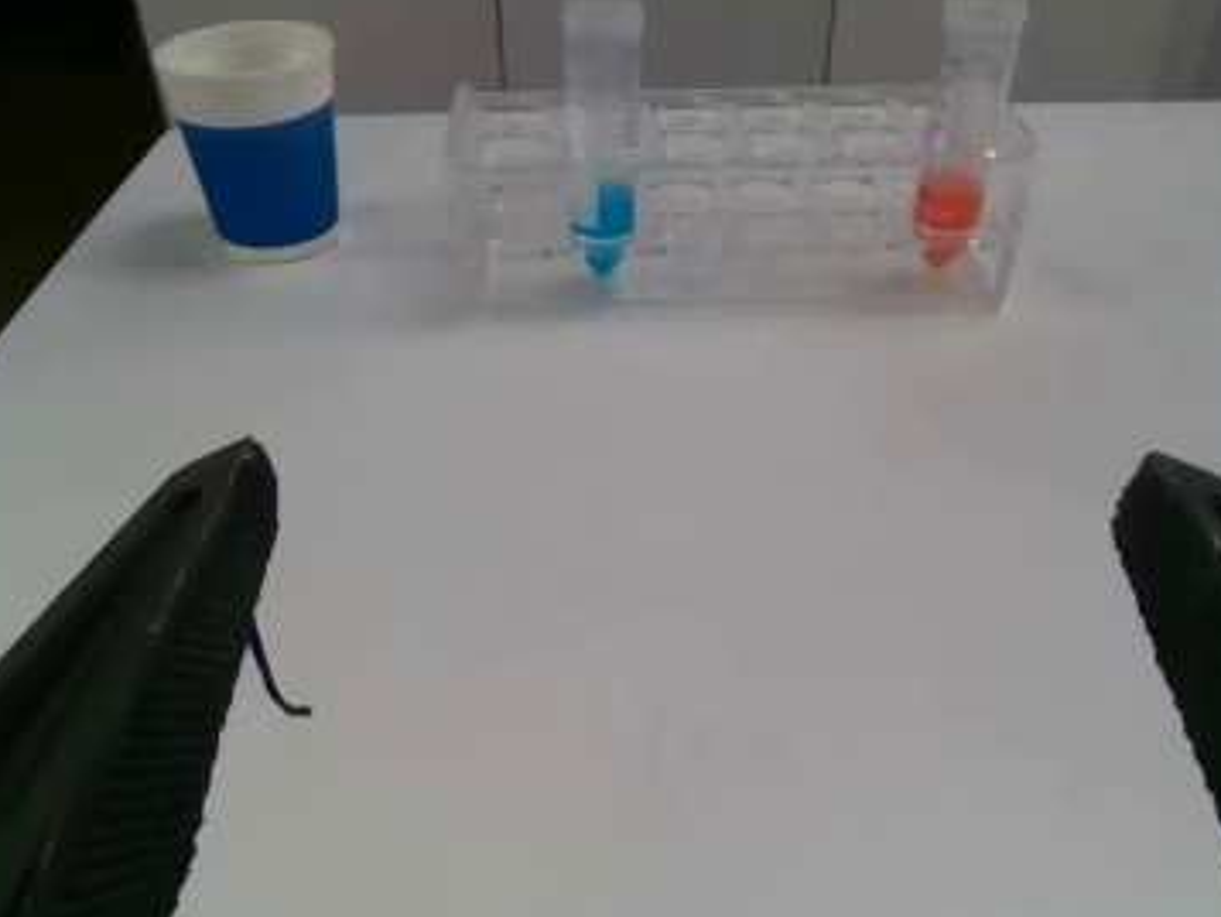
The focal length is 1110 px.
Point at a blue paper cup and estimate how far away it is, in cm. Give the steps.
Pixel: (244, 70)
Opposite edges: (243, 22), (249, 258)
Size in pixels = sqrt((249 - 243)^2 + (258 - 22)^2) = 236 px
Real size ≈ 10.7 cm
Depth = focal length * real size / size in pixels = 1110 * 10.7 / 236 = 50.3 cm
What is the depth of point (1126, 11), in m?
1.08
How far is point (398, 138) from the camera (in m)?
0.63
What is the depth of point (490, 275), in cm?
49.7
